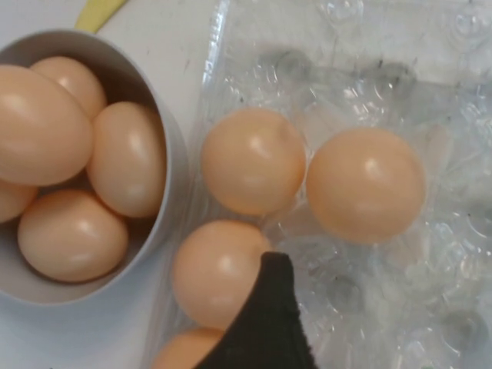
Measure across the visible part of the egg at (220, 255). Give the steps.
True size ≈ 4.5 cm
Opposite edges: (191, 319), (237, 220)
Size in the image = √((237 - 191)² + (319 - 220)²) = 109 px
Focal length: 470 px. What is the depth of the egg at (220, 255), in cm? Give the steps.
Depth = focal length · true size / size in the image = 470 · 4.5 / 109 = 19.4 cm
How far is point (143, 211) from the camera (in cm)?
20.2
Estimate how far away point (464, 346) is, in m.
0.197
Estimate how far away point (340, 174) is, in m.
0.176
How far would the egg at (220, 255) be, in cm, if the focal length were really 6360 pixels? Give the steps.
Depth = focal length · true size / size in the image = 6360 · 4.5 / 109 = 262.6 cm
